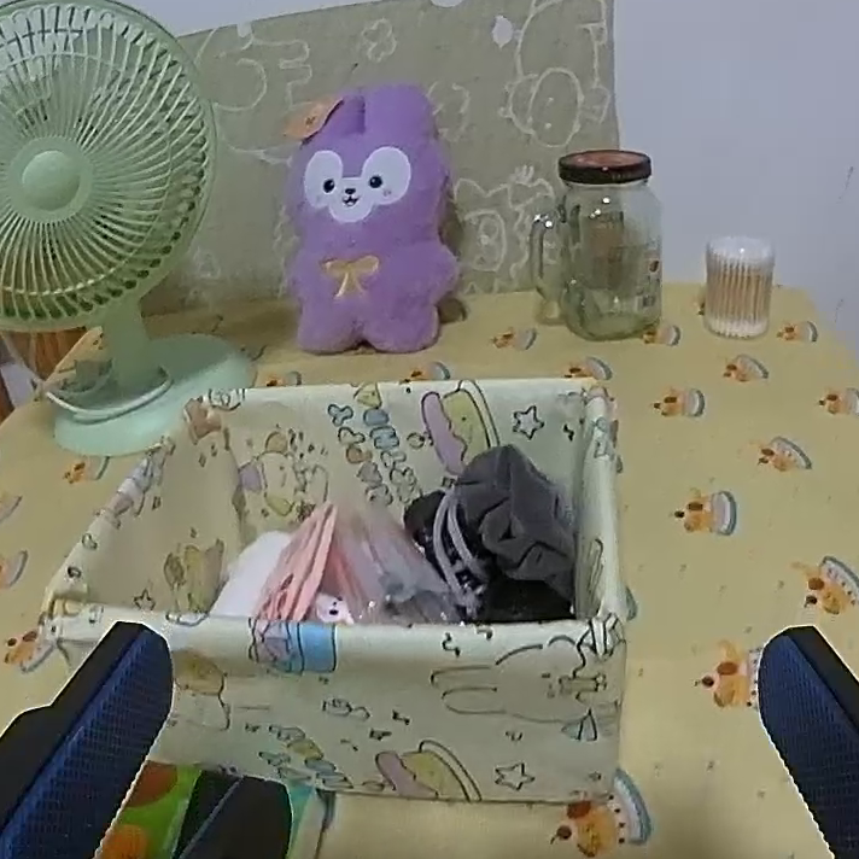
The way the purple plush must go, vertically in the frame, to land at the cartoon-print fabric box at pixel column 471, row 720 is down.
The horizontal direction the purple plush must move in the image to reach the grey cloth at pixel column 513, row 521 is right.
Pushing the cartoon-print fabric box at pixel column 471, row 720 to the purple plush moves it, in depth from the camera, farther
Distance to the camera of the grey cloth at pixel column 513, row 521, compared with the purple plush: closer.
